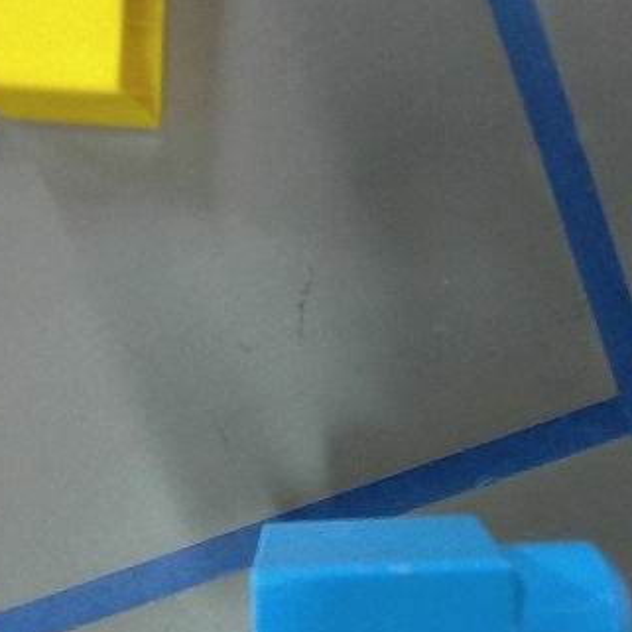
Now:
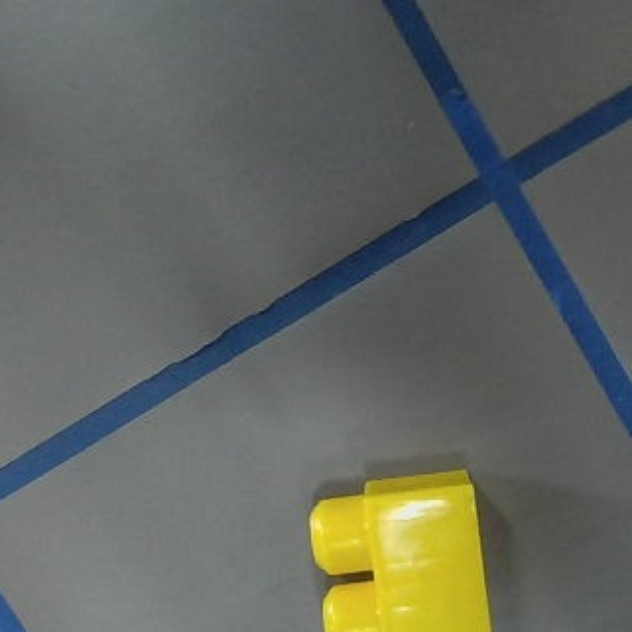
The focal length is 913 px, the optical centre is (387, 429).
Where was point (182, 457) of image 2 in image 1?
out of view
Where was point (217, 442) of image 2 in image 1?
out of view
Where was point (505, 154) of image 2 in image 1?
out of view
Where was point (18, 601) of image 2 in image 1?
out of view
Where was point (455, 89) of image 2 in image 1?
out of view
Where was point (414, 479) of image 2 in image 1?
out of view
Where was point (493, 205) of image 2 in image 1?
out of view
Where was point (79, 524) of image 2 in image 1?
out of view
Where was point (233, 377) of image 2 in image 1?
out of view
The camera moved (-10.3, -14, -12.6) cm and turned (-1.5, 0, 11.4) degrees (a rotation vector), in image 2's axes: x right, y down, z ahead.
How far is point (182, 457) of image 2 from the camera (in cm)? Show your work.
Same point in image 1: out of view, so can't triangulate
Estimated depth ≈ 33.2 cm
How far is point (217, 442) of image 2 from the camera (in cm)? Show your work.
Same point in image 1: out of view, so can't triangulate
Estimated depth ≈ 33.2 cm
